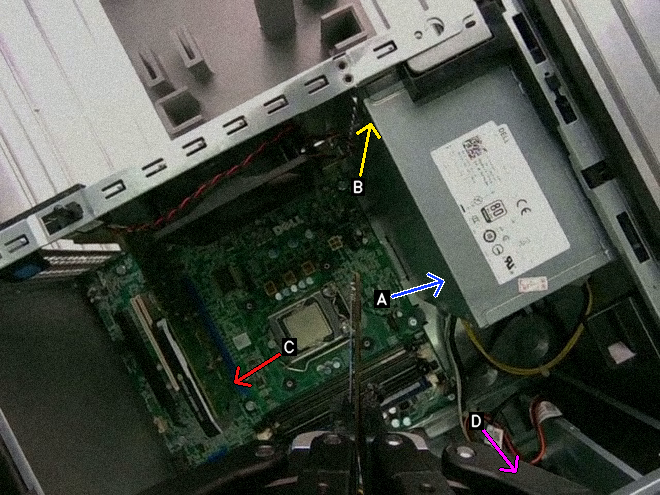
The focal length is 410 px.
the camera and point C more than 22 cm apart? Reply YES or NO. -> YES
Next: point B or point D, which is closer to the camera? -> point D
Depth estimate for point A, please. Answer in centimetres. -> 24.0 cm
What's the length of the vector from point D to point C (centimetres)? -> 27.2 cm
